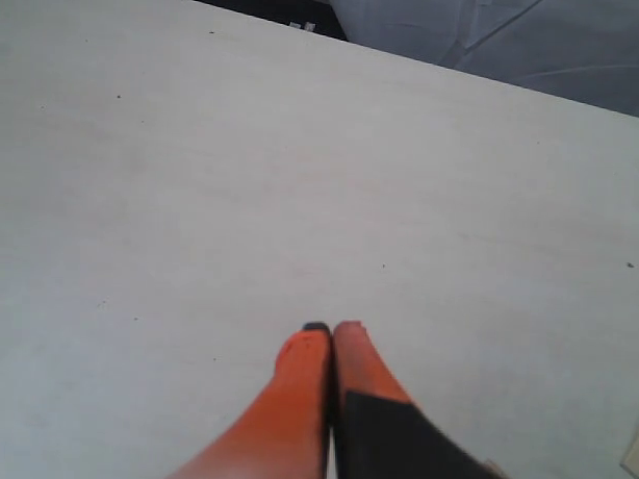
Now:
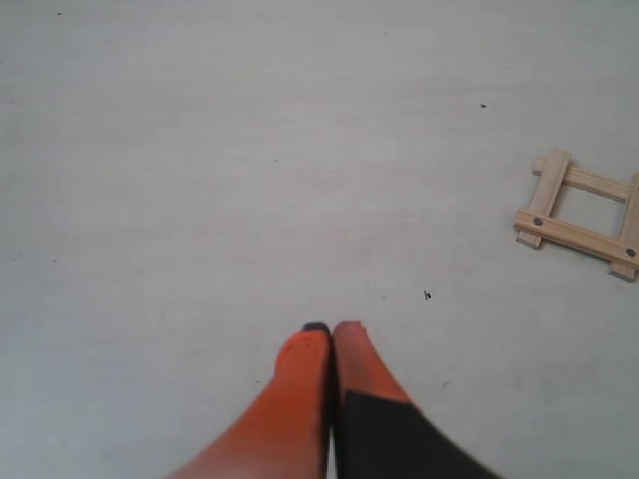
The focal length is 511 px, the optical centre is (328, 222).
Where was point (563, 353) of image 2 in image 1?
out of view
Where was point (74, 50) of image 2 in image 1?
[216, 80]
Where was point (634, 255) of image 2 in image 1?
out of view
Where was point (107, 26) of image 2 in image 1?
[254, 60]
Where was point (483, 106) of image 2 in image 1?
[630, 265]
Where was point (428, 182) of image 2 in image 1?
[544, 345]
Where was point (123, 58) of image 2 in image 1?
[260, 102]
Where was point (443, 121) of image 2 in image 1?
[579, 272]
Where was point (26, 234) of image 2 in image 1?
[117, 279]
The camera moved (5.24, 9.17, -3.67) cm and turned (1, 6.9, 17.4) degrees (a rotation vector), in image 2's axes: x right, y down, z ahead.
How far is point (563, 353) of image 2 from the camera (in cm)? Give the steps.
In image 1: out of view, so can't triangulate
Depth ~ 37.6 cm
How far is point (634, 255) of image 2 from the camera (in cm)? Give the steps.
In image 1: out of view, so can't triangulate
Depth ~ 42.1 cm
